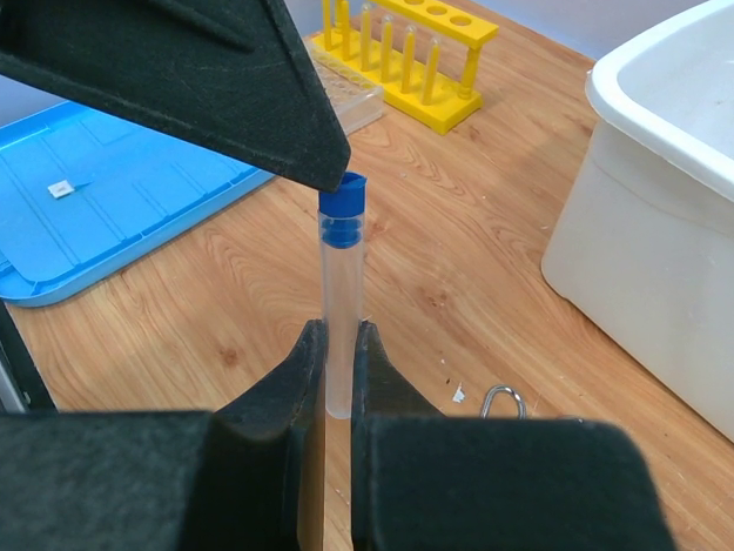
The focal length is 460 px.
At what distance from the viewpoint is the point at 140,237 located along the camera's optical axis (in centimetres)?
40.0

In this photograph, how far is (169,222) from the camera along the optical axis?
0.40 m

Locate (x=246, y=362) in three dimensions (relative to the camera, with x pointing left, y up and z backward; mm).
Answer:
(92, -66, -345)

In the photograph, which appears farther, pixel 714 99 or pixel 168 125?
pixel 714 99

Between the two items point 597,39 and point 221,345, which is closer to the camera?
point 221,345

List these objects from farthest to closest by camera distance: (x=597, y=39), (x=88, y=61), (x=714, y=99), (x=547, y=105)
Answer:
(x=597, y=39) > (x=547, y=105) > (x=714, y=99) > (x=88, y=61)

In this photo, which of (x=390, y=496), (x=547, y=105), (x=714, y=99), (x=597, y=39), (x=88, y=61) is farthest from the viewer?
(x=597, y=39)

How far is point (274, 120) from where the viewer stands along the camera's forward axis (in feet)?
0.34

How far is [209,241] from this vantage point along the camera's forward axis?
411mm

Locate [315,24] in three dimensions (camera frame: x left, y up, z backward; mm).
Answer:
(73, 357, -644)

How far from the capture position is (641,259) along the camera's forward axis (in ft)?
0.96

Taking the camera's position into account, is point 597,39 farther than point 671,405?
Yes

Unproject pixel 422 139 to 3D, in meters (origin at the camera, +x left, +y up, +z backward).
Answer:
(-0.060, 0.149, -0.500)

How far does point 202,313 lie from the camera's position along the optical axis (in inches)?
14.51

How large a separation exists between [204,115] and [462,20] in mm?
460

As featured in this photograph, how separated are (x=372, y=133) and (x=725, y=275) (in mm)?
353

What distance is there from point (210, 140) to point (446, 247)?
0.33m

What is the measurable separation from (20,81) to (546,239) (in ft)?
1.33

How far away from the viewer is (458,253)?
16.13 inches

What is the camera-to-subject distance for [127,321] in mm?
363

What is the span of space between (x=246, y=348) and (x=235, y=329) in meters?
0.02

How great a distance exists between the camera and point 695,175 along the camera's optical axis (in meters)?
0.22

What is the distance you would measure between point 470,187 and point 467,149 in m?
0.06
